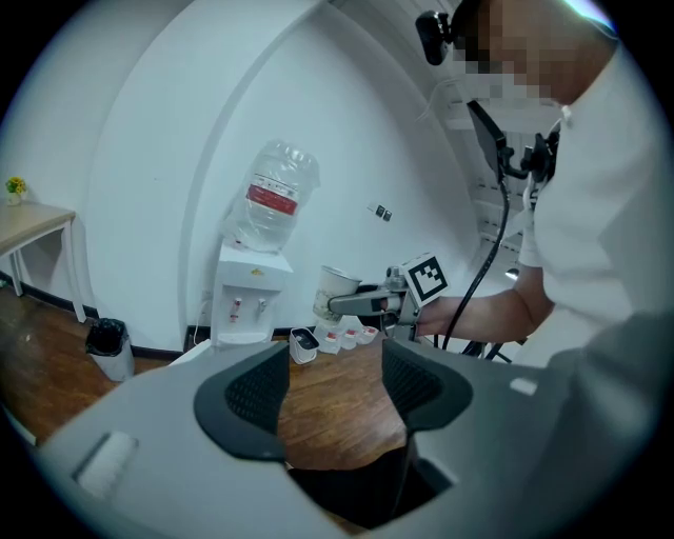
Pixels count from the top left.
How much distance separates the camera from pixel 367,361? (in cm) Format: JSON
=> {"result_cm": 146.6}
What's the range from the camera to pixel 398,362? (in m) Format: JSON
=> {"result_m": 0.074}
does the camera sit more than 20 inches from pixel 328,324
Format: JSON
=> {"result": false}
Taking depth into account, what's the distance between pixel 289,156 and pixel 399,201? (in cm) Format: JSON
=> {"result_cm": 128.5}
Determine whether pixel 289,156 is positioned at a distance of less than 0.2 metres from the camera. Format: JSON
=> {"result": false}
